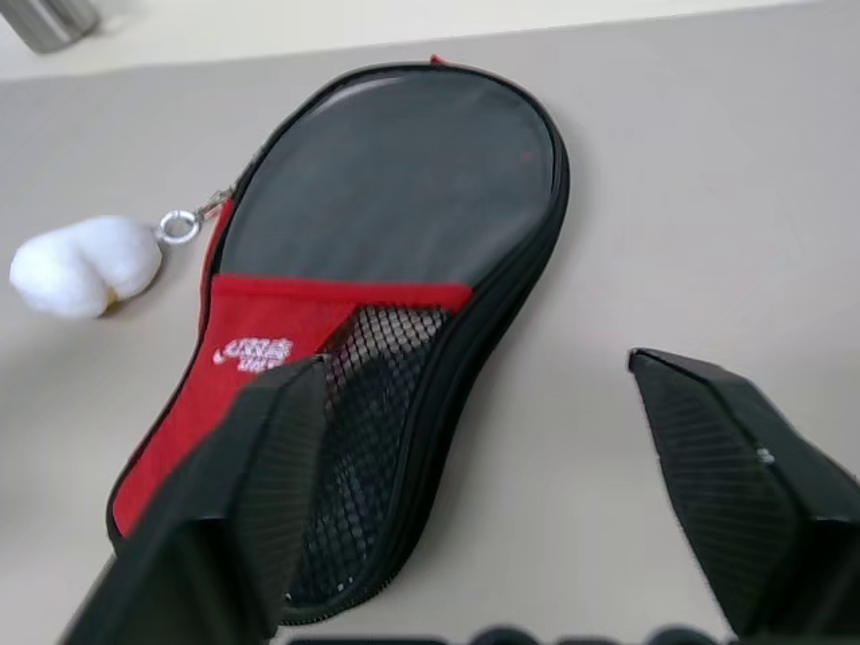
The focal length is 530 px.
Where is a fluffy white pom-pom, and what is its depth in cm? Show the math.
Pixel: (78, 268)
Edge pixels: (72, 224), (99, 314)
Size in the image = √((99 − 72)² + (314 − 224)²) = 94 px
Physical size ≈ 4.8 cm
Depth = focal length × physical size / size in the image = 530 × 4.8 / 94 = 27.1 cm
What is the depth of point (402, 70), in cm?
31.6
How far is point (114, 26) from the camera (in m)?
0.46
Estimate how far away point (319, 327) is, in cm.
21.5
